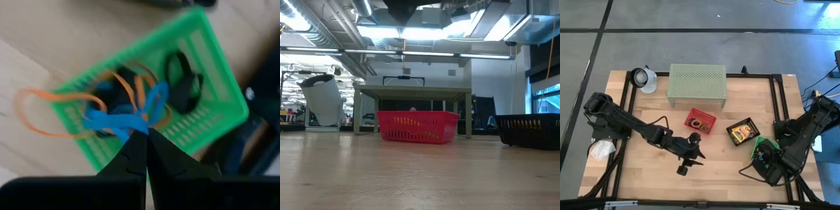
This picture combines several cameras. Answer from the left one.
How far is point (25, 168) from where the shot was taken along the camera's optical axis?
209mm

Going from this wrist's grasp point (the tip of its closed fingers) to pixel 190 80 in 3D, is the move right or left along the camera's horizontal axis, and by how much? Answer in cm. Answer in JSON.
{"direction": "right", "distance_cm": 4.8}

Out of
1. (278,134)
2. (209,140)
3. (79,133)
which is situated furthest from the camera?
(278,134)

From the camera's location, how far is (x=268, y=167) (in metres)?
0.25

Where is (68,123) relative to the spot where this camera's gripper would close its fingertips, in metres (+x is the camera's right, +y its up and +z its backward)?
(-0.064, 0.002, -0.047)

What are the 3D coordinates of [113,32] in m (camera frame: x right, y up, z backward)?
(-0.030, 0.080, -0.207)

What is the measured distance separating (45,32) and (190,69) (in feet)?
0.53

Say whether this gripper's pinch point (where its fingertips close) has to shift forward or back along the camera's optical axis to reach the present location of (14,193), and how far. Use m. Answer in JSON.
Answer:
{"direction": "back", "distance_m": 0.076}

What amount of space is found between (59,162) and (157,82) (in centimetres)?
14.8

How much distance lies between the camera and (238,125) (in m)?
0.23

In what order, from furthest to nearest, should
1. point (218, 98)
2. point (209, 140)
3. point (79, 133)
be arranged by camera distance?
point (218, 98) → point (209, 140) → point (79, 133)

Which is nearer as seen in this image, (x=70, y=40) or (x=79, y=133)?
(x=79, y=133)

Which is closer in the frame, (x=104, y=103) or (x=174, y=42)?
(x=104, y=103)

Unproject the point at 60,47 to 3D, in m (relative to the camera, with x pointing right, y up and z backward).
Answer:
(-0.086, 0.061, -0.199)

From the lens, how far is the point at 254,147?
25.4cm

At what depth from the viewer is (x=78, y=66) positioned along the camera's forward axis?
0.20m

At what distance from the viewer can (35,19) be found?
19.0 centimetres

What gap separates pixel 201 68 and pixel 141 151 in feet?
0.51

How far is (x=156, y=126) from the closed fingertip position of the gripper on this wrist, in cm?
11.5

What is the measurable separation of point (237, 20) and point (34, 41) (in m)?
0.24

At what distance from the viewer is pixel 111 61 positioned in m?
0.16

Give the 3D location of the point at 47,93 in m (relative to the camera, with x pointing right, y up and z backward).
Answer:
(-0.074, 0.009, -0.148)

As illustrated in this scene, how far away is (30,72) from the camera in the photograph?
196mm

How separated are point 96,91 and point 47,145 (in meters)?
0.09

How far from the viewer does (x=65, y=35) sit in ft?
0.65

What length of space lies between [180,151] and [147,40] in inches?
4.31

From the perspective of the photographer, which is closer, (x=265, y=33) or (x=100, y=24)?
(x=100, y=24)
